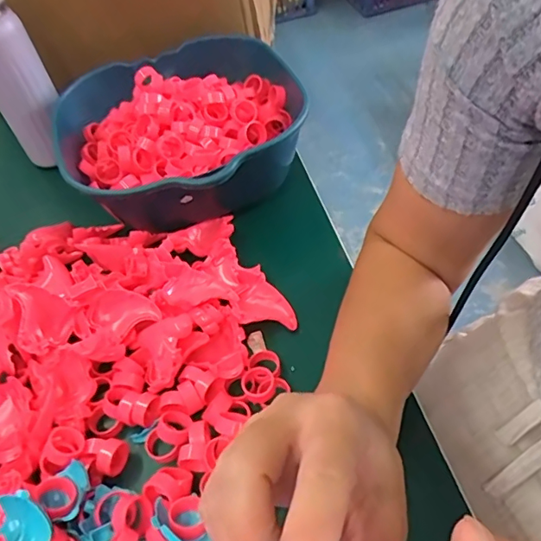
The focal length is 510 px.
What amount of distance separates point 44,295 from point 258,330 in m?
0.180

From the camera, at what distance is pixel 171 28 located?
2.621ft

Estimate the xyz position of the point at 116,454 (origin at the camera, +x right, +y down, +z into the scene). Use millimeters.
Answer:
(-112, 133, 372)

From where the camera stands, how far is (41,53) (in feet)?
1.780

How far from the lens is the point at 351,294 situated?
399mm

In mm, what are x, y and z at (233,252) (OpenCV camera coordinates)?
(-34, -17, 479)

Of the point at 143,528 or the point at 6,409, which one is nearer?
the point at 143,528

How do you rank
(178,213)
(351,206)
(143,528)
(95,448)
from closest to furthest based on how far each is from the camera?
(143,528) → (95,448) → (178,213) → (351,206)

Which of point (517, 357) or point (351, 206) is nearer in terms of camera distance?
point (517, 357)

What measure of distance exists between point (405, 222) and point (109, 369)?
0.878 ft

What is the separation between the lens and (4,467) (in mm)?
356

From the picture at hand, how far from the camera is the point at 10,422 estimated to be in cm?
39.1

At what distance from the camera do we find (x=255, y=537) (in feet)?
0.599

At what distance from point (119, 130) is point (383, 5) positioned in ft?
8.015

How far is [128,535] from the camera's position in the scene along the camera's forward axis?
312 millimetres

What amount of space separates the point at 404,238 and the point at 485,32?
177 millimetres

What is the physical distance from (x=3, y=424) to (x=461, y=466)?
35.9cm

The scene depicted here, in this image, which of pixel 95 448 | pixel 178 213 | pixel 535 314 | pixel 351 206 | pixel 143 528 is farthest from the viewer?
pixel 351 206

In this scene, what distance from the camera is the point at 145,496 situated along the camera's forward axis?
0.337 m

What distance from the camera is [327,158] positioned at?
1.742m

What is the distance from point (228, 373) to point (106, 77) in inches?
16.10

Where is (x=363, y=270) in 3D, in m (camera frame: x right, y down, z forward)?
(0.074, 0.000, 0.408)

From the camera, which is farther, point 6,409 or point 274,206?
point 274,206
